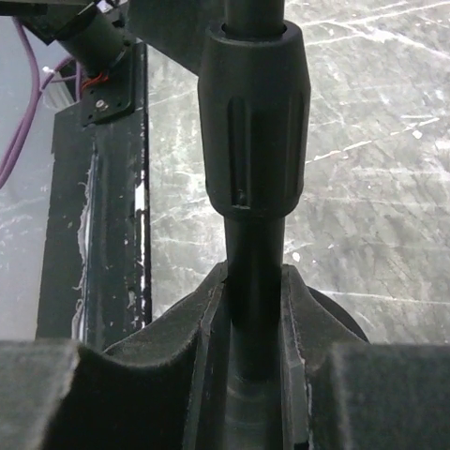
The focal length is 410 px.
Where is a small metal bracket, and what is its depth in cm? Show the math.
Location: (109, 96)
Opposite edges: (83, 124), (135, 73)
Apparent span = sqrt((135 - 83)^2 + (124 - 73)^2) = 73 px
Physical span ≈ 8.6 cm
Depth = focal length * physical span / apparent span = 410 * 8.6 / 73 = 48.3 cm
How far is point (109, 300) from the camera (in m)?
0.366
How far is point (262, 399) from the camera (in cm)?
12.9
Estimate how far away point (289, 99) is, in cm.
8.2
